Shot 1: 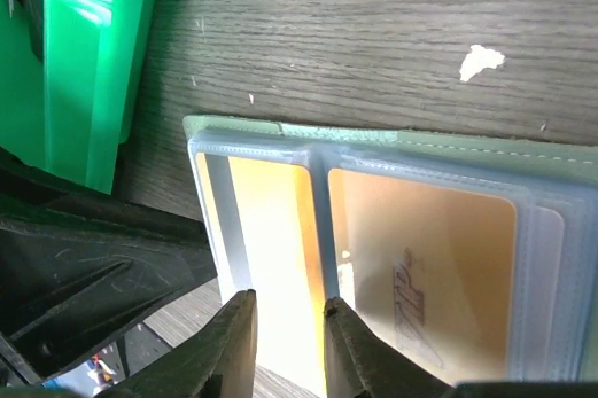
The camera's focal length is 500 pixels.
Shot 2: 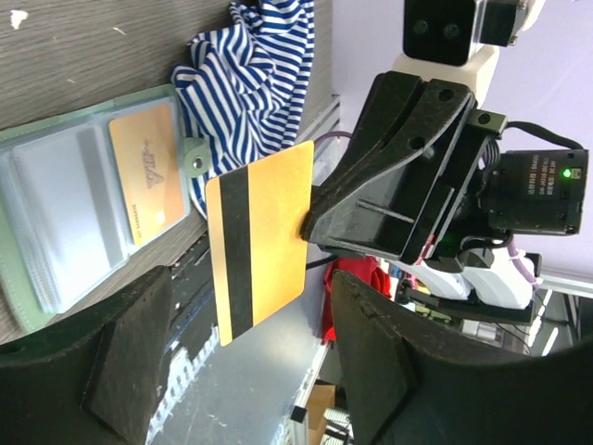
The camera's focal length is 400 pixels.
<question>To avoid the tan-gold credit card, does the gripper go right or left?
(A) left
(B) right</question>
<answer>B</answer>
